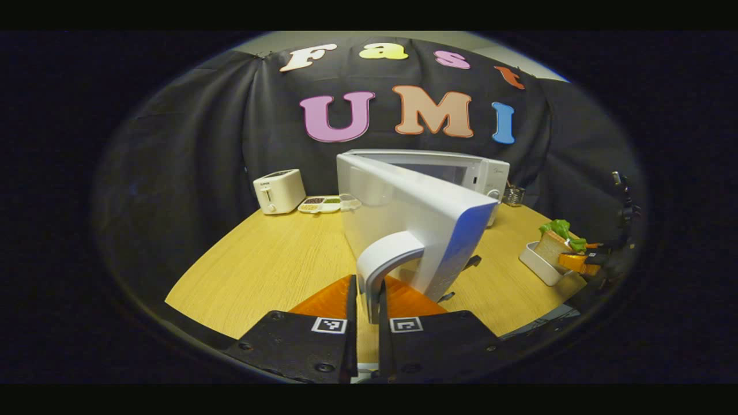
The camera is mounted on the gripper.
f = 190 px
What's the additional depth of the surface at (223, 246) compared with the surface at (394, 301), in inches? Don't use digits.
Ten inches

Would you say the surface at (414, 205) or the surface at (442, 161) is farther from the camera?
The surface at (442, 161)

For this image, determine the depth of the surface at (363, 122). Answer in inches. Don't use digits.
Twenty-five inches

Estimate the distance from the camera to the surface at (411, 325). Answer in inches. Don't use digits.
Three inches

Camera-to-surface at (297, 153) range, in inches? Don't use digits.
Twenty-eight inches

